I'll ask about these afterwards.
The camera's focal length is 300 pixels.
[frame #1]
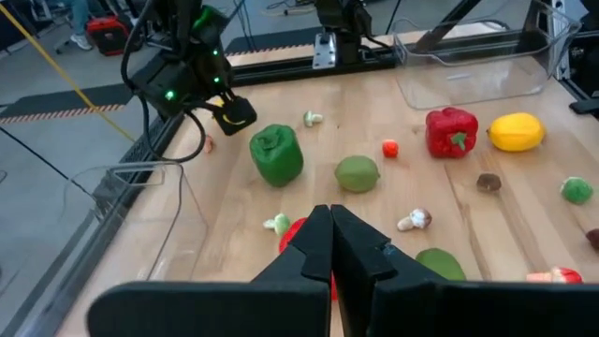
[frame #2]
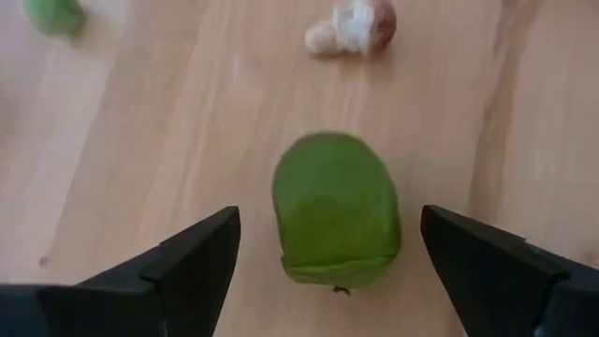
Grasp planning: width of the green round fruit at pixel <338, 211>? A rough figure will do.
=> 0.04 m.
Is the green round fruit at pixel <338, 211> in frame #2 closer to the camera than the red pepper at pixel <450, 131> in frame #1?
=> Yes.
